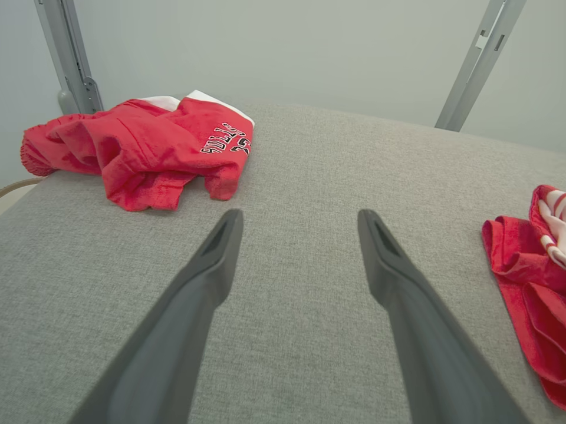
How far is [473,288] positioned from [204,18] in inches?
30.25

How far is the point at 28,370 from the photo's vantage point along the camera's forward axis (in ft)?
0.55

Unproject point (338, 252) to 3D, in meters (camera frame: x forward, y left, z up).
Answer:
(0.235, -0.046, -0.033)

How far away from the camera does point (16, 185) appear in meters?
0.56

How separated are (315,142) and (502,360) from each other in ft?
0.91

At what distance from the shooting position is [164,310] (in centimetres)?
7.1

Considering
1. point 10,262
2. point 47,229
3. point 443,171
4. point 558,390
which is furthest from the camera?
point 443,171

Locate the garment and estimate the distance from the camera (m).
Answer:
(533, 294), 0.207 m

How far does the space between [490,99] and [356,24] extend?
0.40m

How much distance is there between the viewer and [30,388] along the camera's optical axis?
16.2 centimetres

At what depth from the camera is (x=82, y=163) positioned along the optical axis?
262 millimetres

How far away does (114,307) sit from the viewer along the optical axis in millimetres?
193

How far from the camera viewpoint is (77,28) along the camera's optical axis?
2.319ft

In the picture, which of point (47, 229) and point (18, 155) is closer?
point (47, 229)

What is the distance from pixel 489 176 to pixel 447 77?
1.557 ft

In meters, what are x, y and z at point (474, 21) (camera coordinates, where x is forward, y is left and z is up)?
(0.603, -0.430, 0.429)

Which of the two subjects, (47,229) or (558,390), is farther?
(47,229)

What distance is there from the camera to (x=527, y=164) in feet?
1.29
